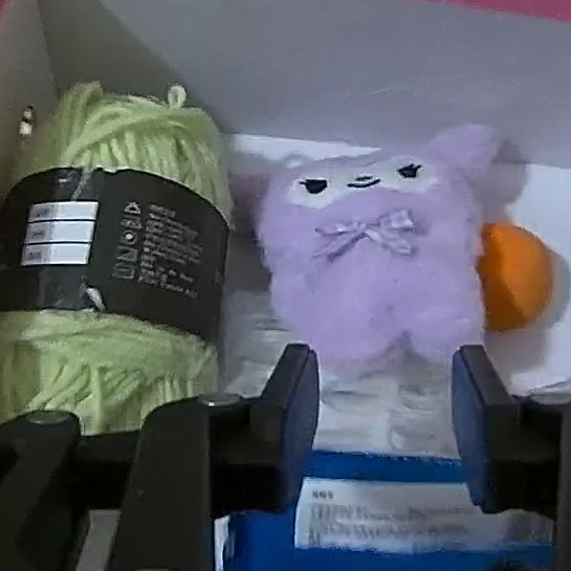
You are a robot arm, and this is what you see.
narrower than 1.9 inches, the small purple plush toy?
no
